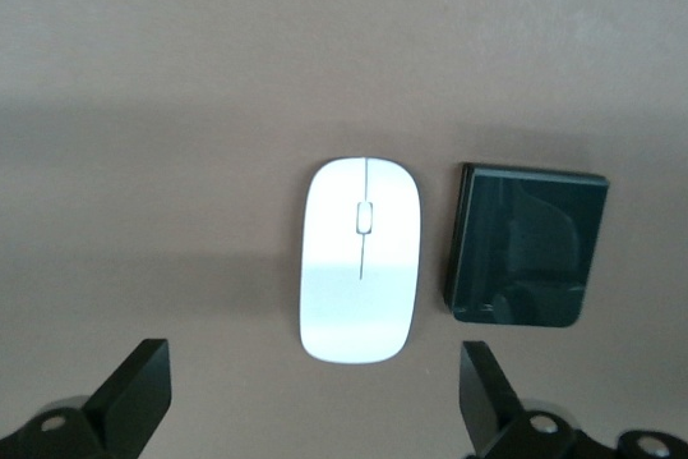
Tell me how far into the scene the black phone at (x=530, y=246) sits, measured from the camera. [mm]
Roughly 251 mm.
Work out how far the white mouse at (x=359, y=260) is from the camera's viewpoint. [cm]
I'd say 24 cm.
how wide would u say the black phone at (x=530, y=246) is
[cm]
I'd put it at 7 cm.
